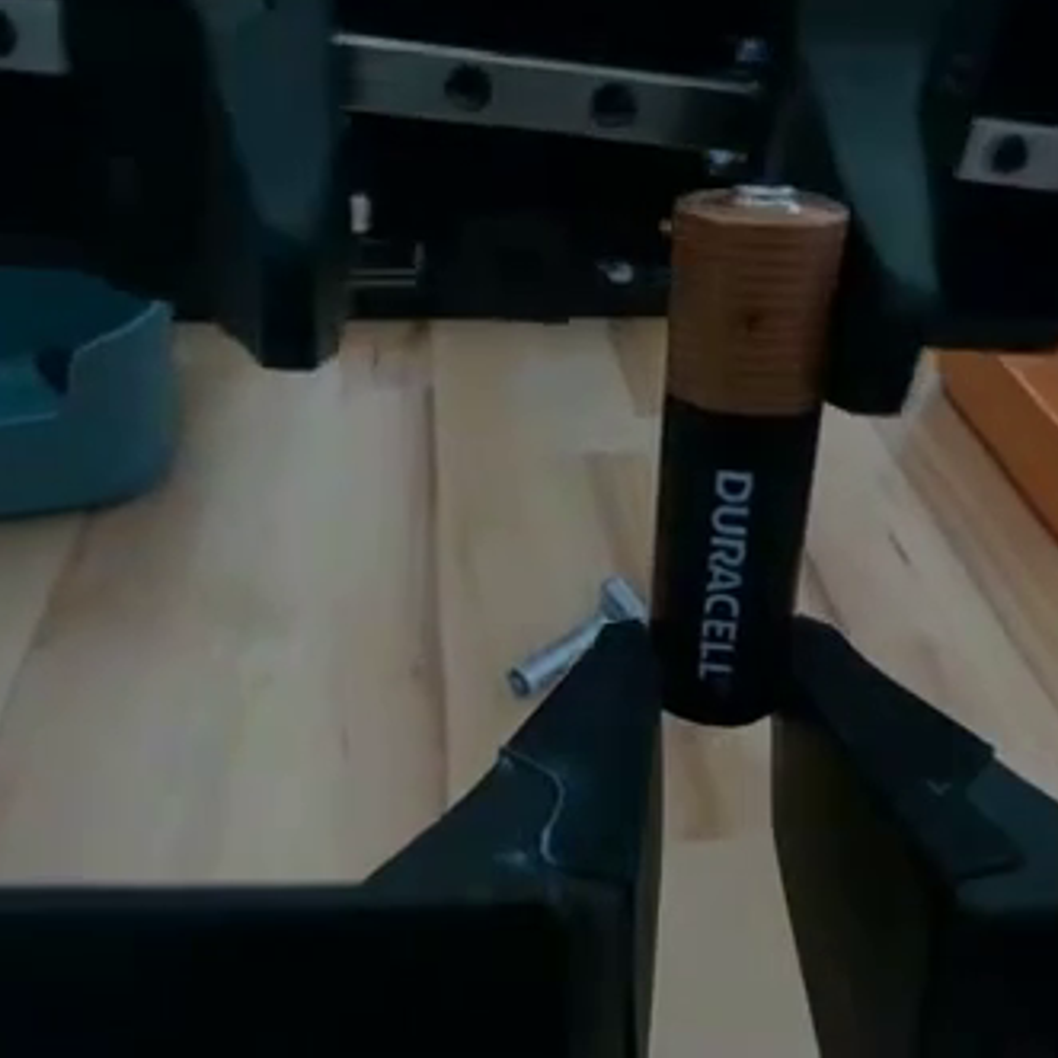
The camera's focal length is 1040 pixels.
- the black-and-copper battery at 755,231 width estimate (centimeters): 1.4
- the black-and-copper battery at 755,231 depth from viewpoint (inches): 3.4
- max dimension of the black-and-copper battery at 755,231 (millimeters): 51
